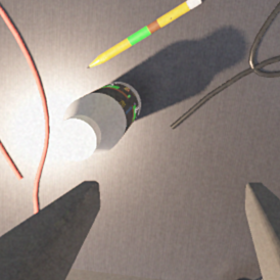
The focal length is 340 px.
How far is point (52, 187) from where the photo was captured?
414 millimetres

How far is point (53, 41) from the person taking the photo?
366 millimetres

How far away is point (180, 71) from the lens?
0.354 m

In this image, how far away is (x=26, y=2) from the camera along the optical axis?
35.9cm

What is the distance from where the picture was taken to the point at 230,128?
1.191 ft

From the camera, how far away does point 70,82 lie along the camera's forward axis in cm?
37.6

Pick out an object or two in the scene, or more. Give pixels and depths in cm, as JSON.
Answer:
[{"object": "bottle", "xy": [96, 121], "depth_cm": 25.2}, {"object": "pen", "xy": [147, 31], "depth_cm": 33.9}]
